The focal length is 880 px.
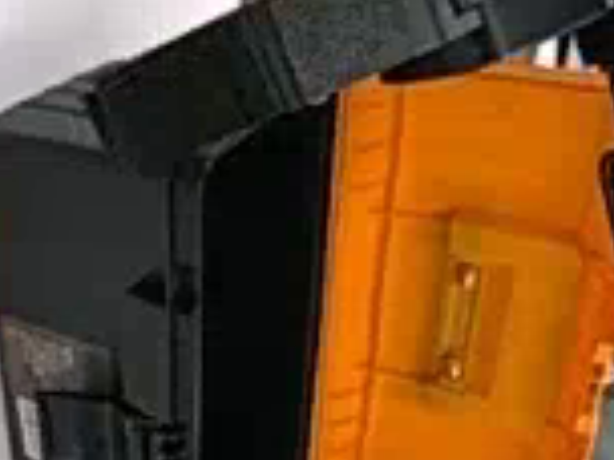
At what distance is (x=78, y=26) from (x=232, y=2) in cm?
21.2

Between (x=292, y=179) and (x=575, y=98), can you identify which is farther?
(x=292, y=179)

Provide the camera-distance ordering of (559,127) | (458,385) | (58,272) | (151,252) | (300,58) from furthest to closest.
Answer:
(458,385)
(559,127)
(58,272)
(151,252)
(300,58)

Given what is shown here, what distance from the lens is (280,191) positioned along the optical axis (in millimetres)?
593

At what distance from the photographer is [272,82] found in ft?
0.685

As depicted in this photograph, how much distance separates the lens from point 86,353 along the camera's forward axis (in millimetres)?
467

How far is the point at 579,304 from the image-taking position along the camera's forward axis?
0.575 metres

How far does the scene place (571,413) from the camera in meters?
0.595

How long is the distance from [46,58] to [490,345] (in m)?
0.343

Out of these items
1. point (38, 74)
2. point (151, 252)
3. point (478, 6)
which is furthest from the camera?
point (38, 74)

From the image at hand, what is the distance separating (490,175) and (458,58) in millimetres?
307

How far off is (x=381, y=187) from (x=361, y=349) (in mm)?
132

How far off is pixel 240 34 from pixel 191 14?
18.53 inches

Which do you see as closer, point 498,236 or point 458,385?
point 498,236

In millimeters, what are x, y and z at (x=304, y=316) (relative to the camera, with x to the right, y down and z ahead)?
(-4, 60, 613)

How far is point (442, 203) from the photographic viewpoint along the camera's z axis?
59.6 cm

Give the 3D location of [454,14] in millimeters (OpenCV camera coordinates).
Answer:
(33, -51, 225)

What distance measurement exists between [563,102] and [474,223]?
0.303ft

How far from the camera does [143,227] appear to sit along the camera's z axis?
0.414m

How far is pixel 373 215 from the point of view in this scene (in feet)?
1.997

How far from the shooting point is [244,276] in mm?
626

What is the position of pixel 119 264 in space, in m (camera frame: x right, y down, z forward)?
(-0.093, 0.017, 0.429)

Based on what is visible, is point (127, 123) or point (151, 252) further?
point (151, 252)
